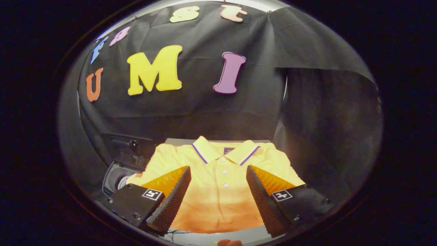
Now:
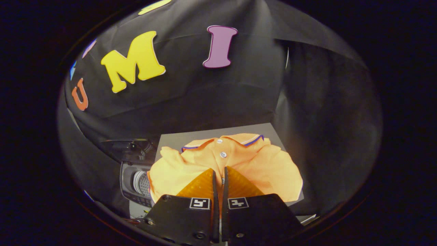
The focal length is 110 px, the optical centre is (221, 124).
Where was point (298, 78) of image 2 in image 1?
[294, 104]
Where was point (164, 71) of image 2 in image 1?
[180, 86]
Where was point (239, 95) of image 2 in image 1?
[240, 121]
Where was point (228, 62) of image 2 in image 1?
[235, 89]
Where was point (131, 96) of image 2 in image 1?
[144, 103]
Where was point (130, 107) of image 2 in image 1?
[138, 113]
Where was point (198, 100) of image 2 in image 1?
[203, 121]
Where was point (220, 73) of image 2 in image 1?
[226, 99]
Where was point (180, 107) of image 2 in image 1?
[185, 125]
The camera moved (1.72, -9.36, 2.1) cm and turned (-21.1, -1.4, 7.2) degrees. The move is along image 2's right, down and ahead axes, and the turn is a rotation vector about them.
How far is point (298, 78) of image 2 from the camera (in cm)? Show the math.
Match in image 1: (294, 104)
Lens distortion: too large to triangulate
Depth: about 38.5 cm
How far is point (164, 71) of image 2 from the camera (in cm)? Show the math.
Match in image 1: (180, 86)
Lens distortion: too large to triangulate
Depth: about 41.9 cm
